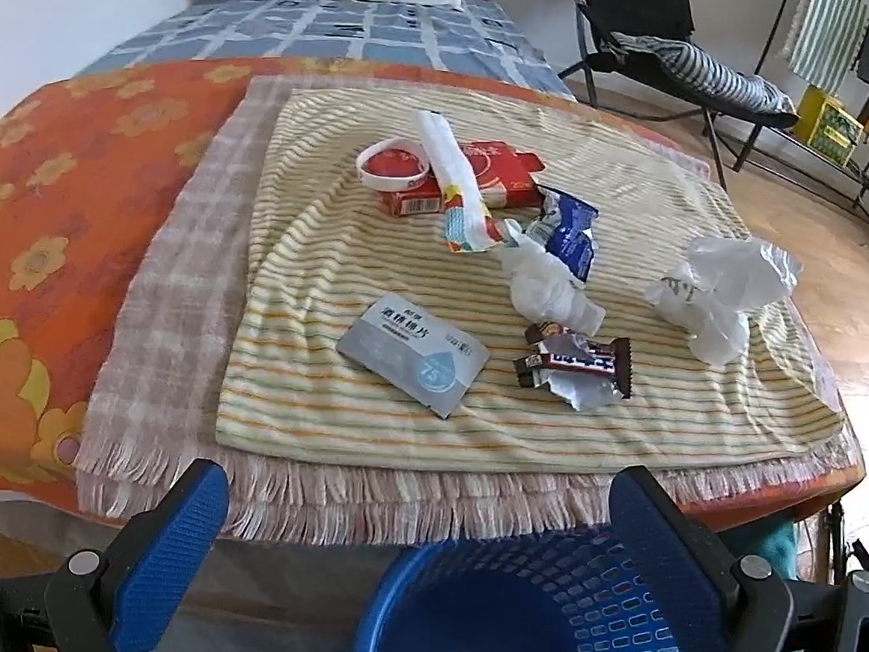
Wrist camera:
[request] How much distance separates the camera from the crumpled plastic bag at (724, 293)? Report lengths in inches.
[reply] about 10.9 inches
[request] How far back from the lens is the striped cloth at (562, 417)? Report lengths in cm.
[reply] about 26.8 centimeters
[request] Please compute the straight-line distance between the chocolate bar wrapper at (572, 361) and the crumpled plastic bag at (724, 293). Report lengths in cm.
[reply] about 13.2 centimeters
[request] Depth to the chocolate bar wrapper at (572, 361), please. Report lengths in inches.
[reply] about 10.8 inches
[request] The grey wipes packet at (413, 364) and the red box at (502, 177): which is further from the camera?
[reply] the red box
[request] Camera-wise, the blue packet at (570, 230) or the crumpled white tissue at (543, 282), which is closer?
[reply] the crumpled white tissue
